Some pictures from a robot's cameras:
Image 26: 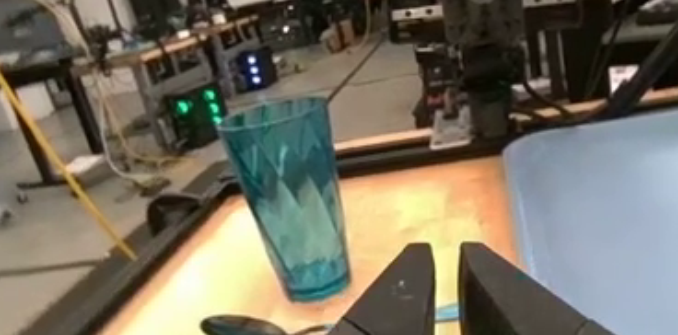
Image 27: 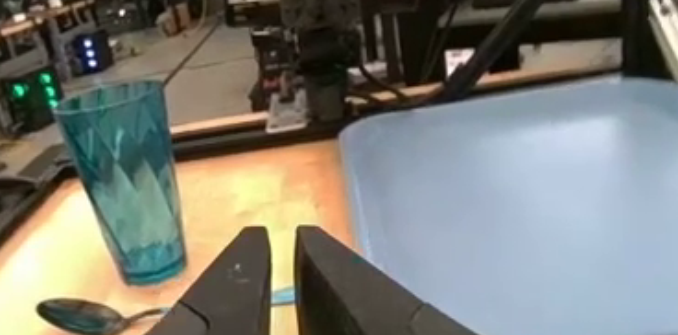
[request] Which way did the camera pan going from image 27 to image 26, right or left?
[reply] left
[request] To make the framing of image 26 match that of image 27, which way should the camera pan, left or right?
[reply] right
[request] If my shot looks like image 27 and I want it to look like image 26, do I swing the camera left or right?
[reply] left
